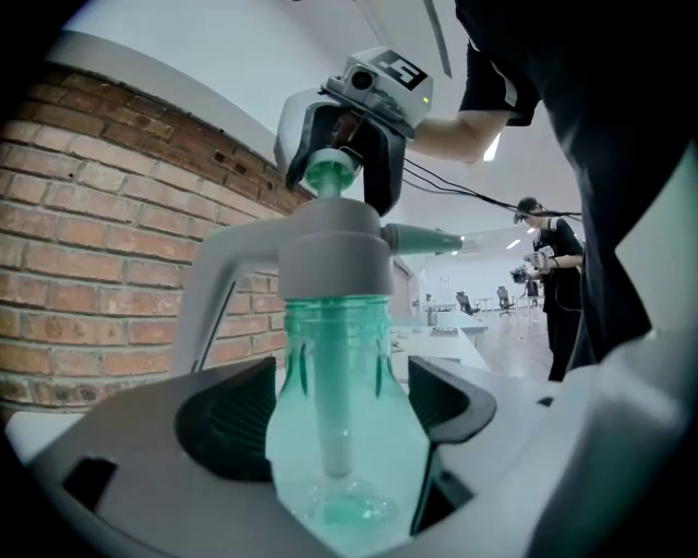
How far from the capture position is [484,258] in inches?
151.60

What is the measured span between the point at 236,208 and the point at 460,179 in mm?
3248

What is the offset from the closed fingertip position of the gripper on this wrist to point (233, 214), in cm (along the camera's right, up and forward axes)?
(-32.5, 23.7, 28.2)

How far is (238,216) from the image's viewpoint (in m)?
0.404

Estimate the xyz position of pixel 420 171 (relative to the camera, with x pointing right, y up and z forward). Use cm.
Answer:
(124.2, 184.8, 239.2)

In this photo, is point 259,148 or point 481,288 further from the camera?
point 481,288

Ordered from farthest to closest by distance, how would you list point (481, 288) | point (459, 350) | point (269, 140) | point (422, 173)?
point (481, 288)
point (422, 173)
point (459, 350)
point (269, 140)

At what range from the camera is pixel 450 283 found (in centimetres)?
436.5

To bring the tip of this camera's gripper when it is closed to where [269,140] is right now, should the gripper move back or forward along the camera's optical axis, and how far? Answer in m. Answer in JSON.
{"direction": "forward", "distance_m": 0.255}

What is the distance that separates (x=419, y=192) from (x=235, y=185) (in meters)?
3.280

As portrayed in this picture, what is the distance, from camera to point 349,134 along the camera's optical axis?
5.20 inches

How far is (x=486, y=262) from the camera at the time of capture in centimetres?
385.6

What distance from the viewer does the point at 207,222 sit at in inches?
12.89

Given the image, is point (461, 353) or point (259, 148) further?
point (461, 353)

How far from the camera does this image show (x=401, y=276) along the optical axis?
240.2 centimetres

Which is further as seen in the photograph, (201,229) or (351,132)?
(201,229)

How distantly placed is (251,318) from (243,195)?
1.196 ft

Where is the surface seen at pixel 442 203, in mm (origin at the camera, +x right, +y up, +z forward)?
(1810, 1467, 2747)

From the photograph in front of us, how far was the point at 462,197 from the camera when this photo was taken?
257.2 cm

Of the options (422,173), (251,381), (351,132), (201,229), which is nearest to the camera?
(251,381)

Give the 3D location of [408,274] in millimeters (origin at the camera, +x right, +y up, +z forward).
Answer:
(1067, 99, 2798)

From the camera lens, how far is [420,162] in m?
2.251

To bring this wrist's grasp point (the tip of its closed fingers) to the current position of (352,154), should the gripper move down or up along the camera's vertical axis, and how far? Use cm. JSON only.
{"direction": "up", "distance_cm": 18.2}

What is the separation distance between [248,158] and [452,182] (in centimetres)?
311.6

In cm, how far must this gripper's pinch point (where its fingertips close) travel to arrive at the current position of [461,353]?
58.5

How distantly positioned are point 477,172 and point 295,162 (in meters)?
3.377

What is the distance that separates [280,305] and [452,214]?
136.64 inches
